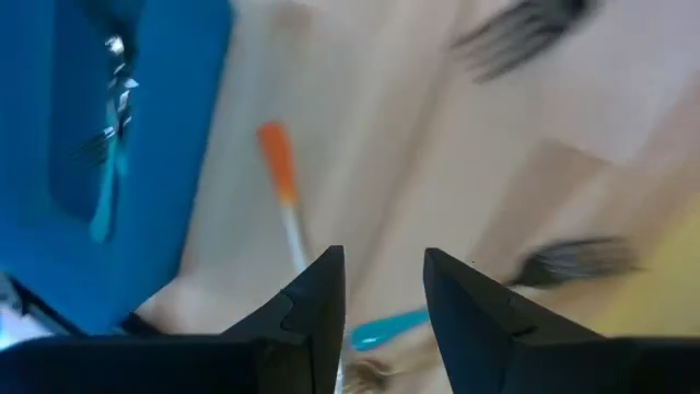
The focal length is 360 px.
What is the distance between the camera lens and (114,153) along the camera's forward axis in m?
0.289

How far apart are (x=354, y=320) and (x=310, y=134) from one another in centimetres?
13.1

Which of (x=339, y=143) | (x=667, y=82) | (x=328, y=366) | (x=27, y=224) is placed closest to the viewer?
(x=328, y=366)

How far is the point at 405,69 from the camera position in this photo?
19.5cm

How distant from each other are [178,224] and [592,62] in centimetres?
28.5

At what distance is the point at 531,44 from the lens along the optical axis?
0.562ft

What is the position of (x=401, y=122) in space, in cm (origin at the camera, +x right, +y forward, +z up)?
(2.8, 20.2, 4.5)

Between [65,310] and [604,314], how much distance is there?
342 mm

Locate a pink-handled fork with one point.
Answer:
(282,197)

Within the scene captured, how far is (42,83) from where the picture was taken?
297 millimetres

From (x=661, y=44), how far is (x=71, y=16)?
14.85 inches

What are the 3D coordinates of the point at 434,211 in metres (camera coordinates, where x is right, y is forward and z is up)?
(0.048, 0.209, -0.007)

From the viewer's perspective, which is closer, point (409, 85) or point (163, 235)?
point (409, 85)

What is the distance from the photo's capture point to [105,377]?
35 millimetres

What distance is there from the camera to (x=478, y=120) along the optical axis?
188 millimetres

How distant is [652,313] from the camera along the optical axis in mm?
181

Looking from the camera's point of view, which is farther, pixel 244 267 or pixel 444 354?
pixel 244 267

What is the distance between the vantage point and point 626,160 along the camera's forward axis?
17.0cm
